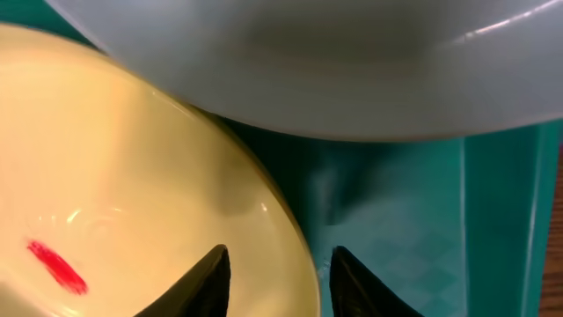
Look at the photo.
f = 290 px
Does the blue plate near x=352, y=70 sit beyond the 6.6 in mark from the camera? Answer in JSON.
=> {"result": false}
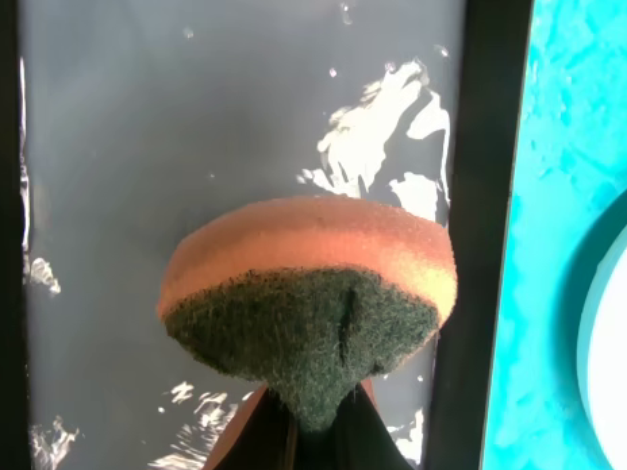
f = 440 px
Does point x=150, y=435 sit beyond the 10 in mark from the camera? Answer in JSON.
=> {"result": false}
